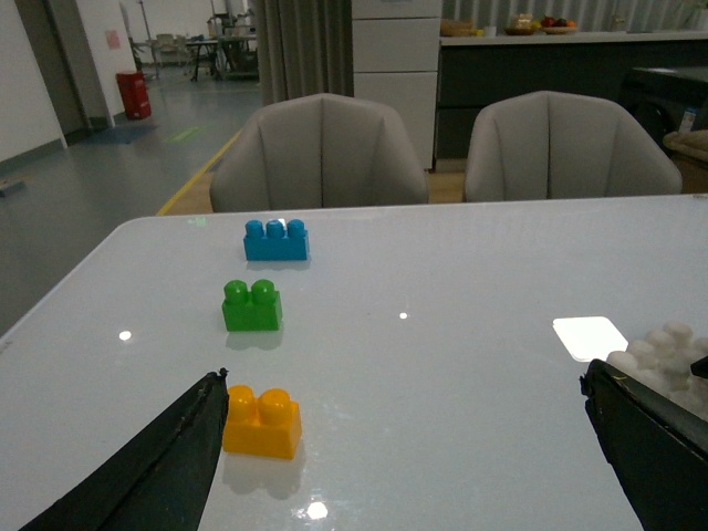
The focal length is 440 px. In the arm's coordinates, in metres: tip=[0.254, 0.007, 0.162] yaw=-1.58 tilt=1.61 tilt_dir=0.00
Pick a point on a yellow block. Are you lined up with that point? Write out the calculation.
Yellow block: pixel (262, 423)
Going straight down, the gripper lands: below the image
Offset right in the image ≈ -0.080 m
Offset up in the image ≈ 0.184 m
Image right, in the arm's axes = (cos(yaw), sin(yaw)) = (cos(-1.58), sin(-1.58)) = (-0.009, -1.000)
Image up, in the arm's axes = (-sin(yaw), cos(yaw)) = (1.000, -0.009)
Move = offset right × image right + offset up × image up = -0.080 × (-0.009, -1.000) + 0.184 × (1.000, -0.009) = (0.185, 0.078) m
Target = tip + move = (0.254, 0.007) + (0.185, 0.078) = (0.439, 0.085) m
Distance to move = √(0.185² + 0.078²) = 0.201 m
Lined up (within 0.02 m)? 0.201 ≥ 0.02, so no
